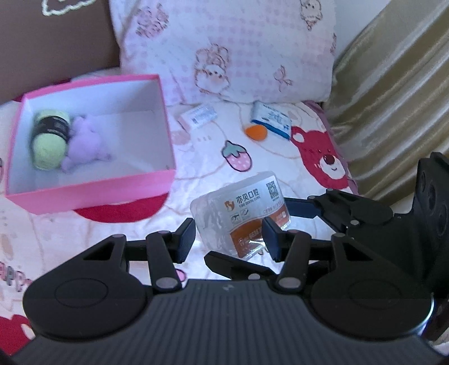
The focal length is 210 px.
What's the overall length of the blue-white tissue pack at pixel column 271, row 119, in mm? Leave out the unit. 119
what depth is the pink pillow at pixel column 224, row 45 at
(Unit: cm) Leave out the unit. 42.7
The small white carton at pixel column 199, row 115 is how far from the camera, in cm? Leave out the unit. 46.1
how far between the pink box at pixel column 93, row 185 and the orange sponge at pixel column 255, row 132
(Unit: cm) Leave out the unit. 37.9
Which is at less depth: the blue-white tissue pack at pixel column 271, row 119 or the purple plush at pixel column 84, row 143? purple plush
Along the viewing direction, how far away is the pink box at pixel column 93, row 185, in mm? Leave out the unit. 249
